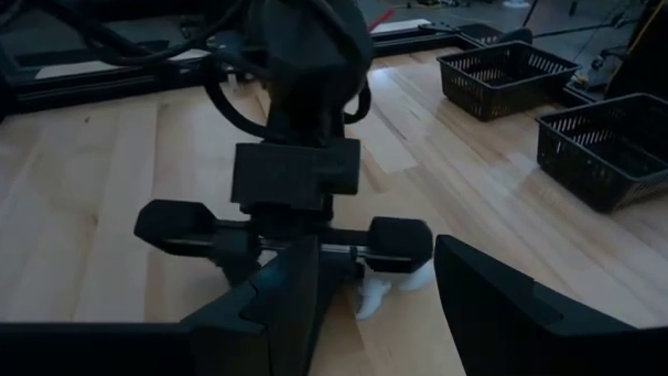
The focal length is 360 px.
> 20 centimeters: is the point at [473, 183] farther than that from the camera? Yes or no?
Yes.
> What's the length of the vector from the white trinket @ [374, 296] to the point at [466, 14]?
Approx. 385.7 centimeters.
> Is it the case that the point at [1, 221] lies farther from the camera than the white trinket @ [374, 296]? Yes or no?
Yes.
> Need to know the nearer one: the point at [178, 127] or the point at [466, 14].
The point at [178, 127].
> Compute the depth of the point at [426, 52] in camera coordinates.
Approx. 64.7 centimeters.
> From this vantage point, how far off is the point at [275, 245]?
Approx. 24.4 centimeters.
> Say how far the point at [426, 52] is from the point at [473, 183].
Approx. 37.7 centimeters.
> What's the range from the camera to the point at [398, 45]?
Approx. 63.9 centimeters.
